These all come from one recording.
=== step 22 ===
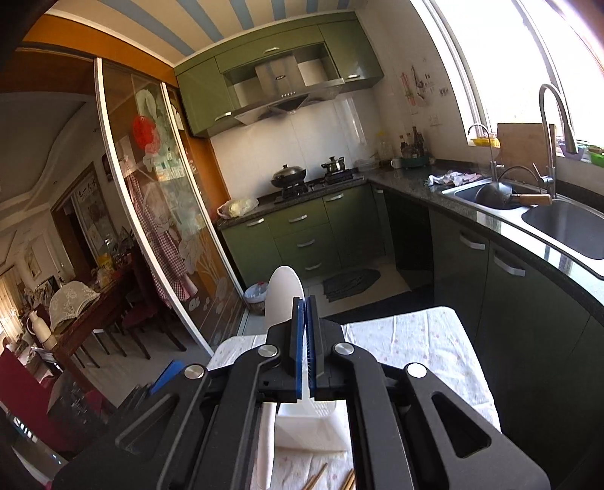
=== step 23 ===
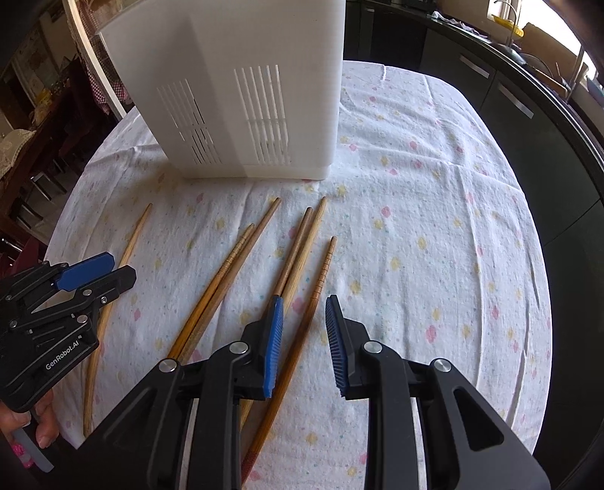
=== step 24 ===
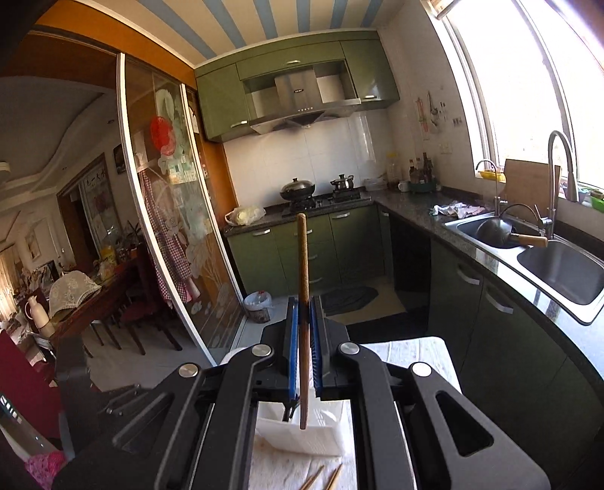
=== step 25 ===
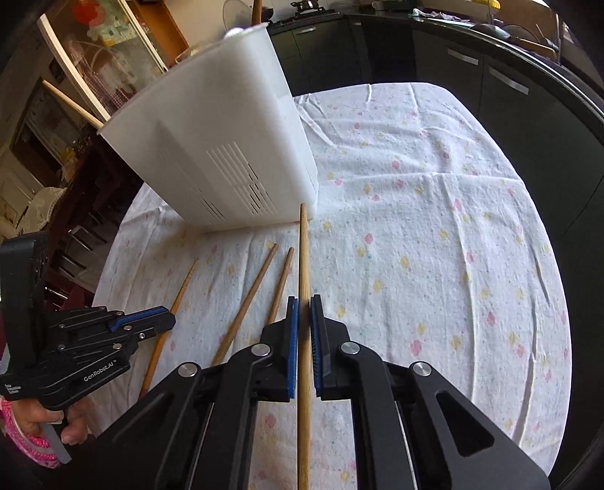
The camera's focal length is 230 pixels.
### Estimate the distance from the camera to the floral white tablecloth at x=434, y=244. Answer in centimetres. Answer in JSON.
{"answer_cm": 16}

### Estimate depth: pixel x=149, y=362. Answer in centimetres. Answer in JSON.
{"answer_cm": 18}

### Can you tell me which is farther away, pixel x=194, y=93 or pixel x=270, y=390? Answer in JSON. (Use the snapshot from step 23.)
{"answer": "pixel x=194, y=93"}

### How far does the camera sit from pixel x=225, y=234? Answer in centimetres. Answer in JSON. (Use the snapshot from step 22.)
{"answer_cm": 186}

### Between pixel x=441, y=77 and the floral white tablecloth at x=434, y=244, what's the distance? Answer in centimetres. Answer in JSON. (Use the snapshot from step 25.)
{"answer_cm": 78}

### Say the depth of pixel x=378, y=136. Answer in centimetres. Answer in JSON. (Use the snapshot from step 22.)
{"answer_cm": 205}

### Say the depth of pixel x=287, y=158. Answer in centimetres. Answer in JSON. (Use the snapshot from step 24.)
{"answer_cm": 220}

